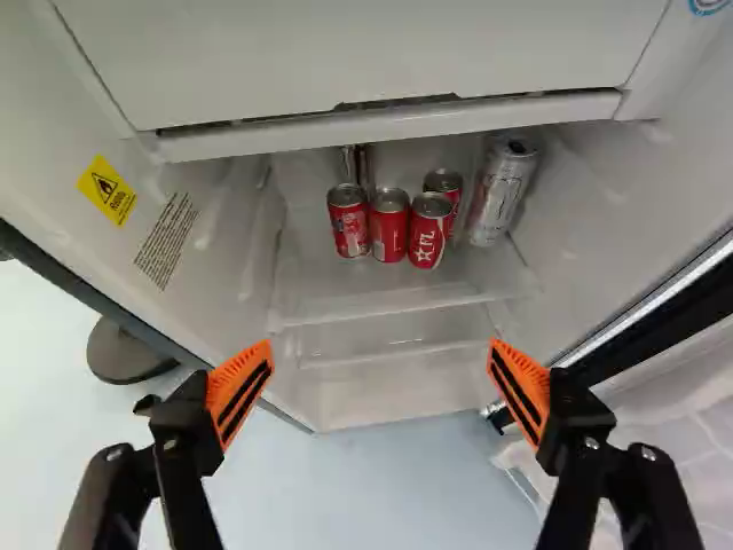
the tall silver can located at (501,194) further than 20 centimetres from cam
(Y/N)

Y.

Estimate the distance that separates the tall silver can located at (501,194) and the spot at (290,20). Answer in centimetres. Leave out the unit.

31

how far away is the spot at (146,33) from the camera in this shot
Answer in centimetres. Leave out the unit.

12

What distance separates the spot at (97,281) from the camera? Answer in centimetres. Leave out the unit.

15

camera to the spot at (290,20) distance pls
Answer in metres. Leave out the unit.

0.13

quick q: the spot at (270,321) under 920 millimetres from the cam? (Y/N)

Y.

